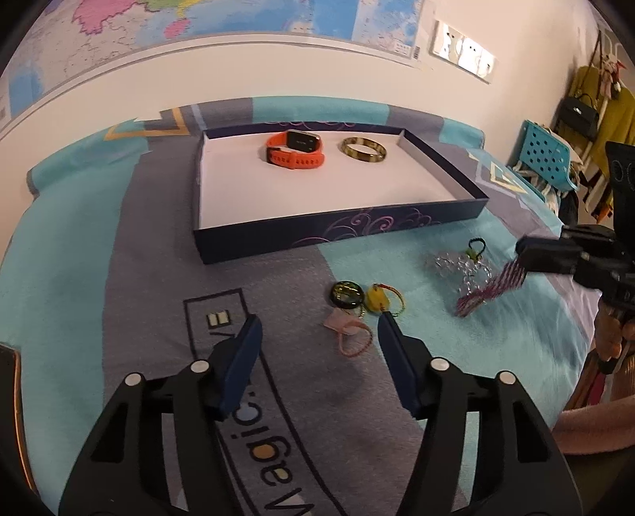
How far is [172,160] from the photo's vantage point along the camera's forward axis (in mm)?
243

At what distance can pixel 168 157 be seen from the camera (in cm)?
24.6

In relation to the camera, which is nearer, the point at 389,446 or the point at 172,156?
the point at 389,446

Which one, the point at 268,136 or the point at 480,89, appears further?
the point at 480,89

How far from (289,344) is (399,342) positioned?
6.6 cm

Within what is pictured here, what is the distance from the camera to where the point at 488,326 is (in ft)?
0.504

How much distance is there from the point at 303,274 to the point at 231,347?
8.6cm

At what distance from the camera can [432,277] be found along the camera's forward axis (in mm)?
179

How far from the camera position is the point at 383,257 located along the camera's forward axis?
18.5 centimetres

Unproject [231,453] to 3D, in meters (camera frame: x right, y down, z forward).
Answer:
(-0.043, 0.096, 0.083)

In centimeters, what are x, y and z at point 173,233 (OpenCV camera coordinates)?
(-11.7, -1.8, 17.0)

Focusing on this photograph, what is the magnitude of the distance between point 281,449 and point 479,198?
0.305 meters

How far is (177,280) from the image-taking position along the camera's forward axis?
0.144 meters

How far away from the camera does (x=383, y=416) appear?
0.354ft

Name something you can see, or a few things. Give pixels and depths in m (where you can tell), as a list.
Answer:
- tray [341,234]: 0.184 m
- bangle [364,150]
- pink ring [351,337]
- blurred beaded chain [468,266]
- cloth [72,278]
- orange watch [296,151]

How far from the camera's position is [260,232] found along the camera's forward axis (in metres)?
0.153

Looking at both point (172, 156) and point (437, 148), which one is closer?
point (172, 156)

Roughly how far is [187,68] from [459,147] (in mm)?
535
